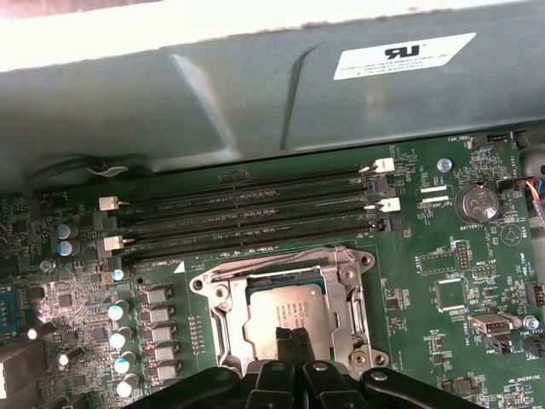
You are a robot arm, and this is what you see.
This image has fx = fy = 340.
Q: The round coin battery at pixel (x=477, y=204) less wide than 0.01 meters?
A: no
